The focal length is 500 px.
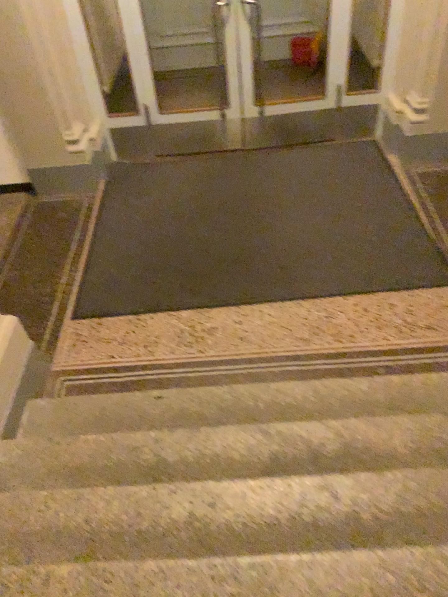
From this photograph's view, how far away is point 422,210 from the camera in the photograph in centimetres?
377

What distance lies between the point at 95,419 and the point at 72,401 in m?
0.25

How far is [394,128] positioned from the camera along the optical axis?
4.28m

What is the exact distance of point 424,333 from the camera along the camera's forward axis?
2896mm

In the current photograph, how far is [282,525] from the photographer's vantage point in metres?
1.75

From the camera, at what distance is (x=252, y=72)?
14.0ft

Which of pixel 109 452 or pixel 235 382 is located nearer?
pixel 109 452

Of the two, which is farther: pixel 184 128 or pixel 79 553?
pixel 184 128

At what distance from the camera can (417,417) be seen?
228 centimetres

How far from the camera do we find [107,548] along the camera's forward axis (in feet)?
5.72

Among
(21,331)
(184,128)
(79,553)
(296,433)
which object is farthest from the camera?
(184,128)

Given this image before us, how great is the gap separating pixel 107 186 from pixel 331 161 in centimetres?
202

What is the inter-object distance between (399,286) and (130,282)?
5.90ft

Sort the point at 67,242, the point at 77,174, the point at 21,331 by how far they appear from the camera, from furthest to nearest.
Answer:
the point at 77,174
the point at 67,242
the point at 21,331

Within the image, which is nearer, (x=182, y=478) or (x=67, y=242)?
(x=182, y=478)

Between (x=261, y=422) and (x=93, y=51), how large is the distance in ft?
10.8

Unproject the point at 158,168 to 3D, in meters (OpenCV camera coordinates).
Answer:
(-0.60, -1.16, 4.61)

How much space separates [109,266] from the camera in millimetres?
3633

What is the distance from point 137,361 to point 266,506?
54.3 inches

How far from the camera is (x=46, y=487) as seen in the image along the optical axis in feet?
6.68

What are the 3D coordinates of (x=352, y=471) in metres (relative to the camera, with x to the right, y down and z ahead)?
(0.52, 0.72, 1.99)

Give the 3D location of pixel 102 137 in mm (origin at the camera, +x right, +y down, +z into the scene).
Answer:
(-1041, -1339, 4293)

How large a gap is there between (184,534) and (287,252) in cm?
220
